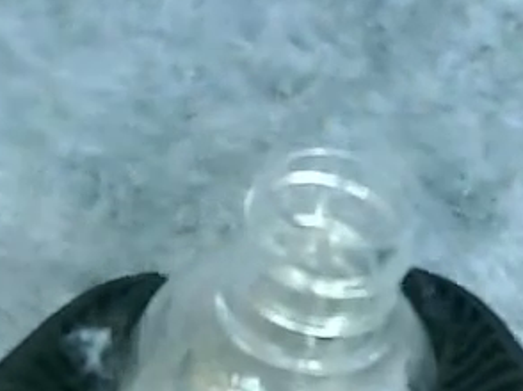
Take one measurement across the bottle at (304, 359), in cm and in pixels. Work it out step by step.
Actual span: about 4.0 cm
Edges: (132, 359), (433, 359)
Span in the image = 433 - 132 = 301 px
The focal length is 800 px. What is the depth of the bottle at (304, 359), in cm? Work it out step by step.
Distance = focal length * actual span / span in the image = 800 * 4.0 / 301 = 10.6 cm
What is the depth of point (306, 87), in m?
0.104
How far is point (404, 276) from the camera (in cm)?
11.2
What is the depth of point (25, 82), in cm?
10.8
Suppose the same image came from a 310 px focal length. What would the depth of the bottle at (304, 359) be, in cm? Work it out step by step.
Distance = focal length * actual span / span in the image = 310 * 4.0 / 301 = 4.1 cm
